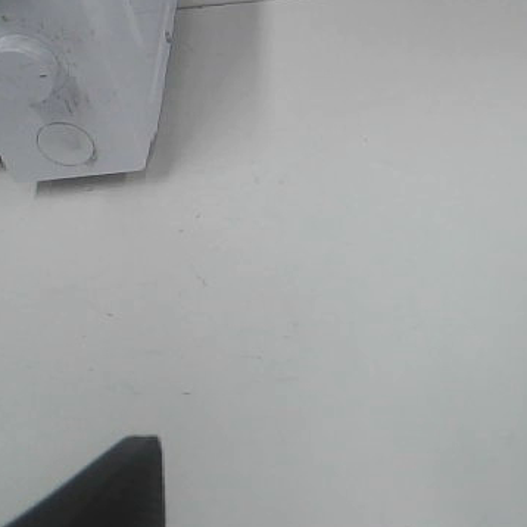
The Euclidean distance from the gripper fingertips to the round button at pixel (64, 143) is 44.4 cm.
